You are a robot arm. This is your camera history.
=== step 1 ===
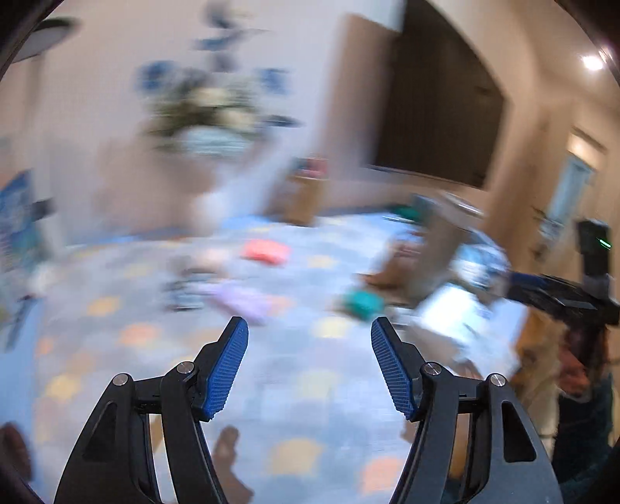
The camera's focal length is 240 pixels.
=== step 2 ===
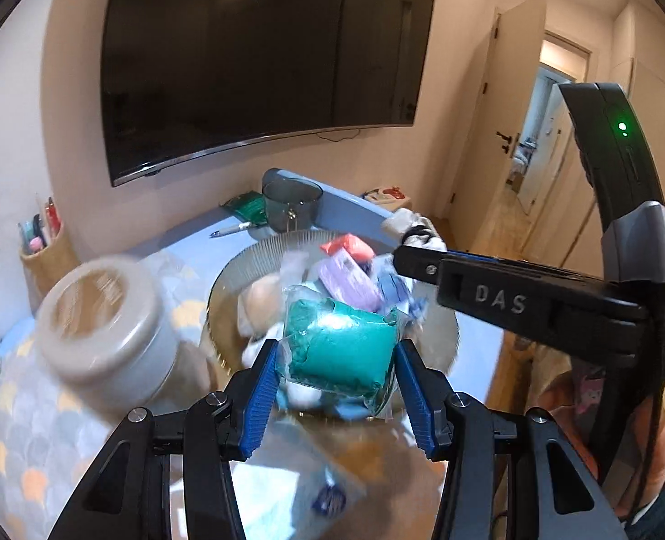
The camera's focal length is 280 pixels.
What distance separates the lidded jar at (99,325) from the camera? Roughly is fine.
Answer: 7 cm.
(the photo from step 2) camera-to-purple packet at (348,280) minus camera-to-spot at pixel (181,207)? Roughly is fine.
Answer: -18 cm.
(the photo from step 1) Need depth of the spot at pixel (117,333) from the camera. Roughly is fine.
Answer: 23 cm.
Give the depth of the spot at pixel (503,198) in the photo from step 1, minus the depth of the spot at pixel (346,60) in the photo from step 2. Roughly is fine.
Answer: 109 cm.
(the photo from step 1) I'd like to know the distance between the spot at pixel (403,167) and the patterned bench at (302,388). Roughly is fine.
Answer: 55 cm.
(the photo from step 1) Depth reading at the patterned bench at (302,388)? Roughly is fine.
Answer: 24 cm.
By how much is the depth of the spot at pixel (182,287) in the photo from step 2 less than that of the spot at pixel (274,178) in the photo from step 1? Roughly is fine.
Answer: 16 cm.
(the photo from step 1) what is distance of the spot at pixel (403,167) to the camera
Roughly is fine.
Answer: 55 cm.
